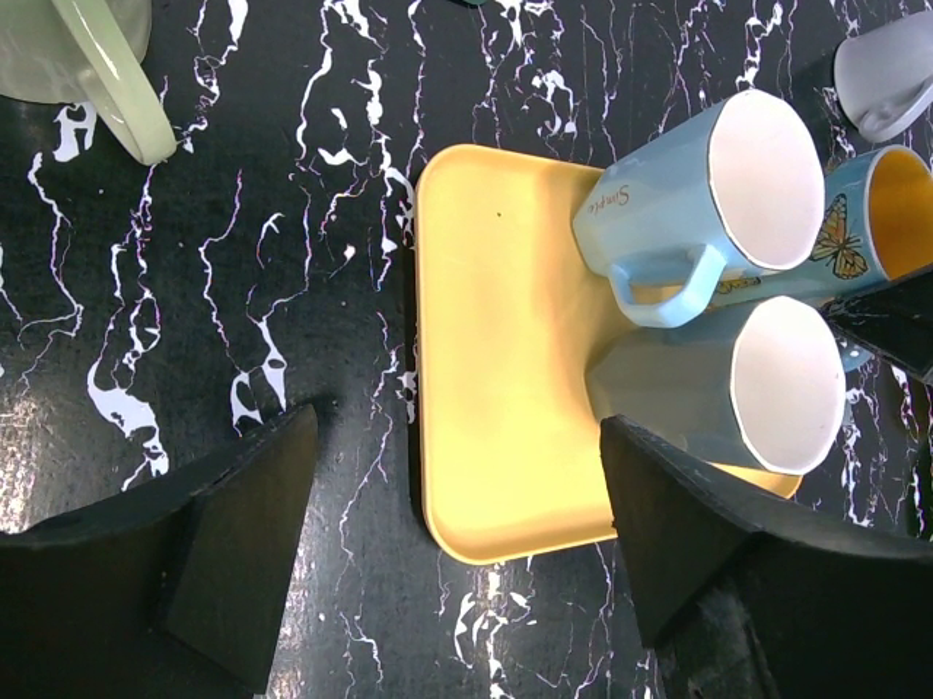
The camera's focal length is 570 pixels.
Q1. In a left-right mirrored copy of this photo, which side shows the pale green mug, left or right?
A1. Right.

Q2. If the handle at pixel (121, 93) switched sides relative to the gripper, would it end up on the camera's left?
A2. No.

